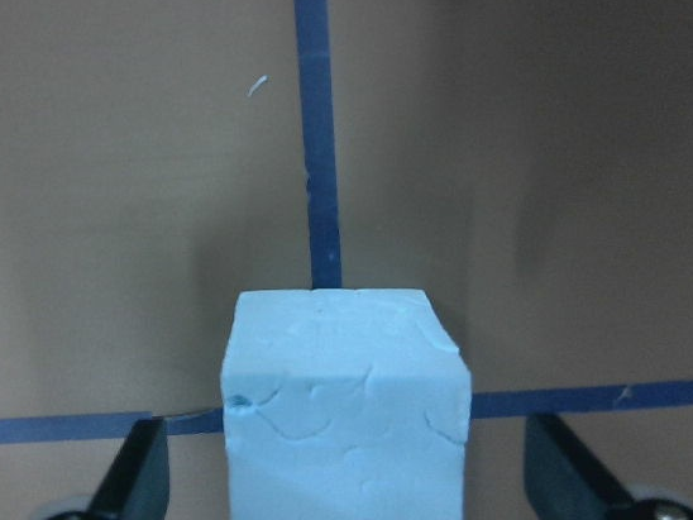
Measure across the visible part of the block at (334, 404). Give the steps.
Actual span ≈ 5.8 cm
Opposite edges: (224, 404), (469, 404)
Span in pixels = 469 - 224 = 245 px
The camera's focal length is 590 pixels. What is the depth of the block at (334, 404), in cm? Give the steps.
Distance from the camera = focal length * actual span / span in pixels = 590 * 5.8 / 245 = 14.0 cm
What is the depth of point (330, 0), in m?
0.176
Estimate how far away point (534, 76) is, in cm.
18.0
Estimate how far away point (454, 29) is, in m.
0.178
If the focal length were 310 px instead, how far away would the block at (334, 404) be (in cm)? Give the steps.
Distance from the camera = focal length * actual span / span in pixels = 310 * 5.8 / 245 = 7.3 cm
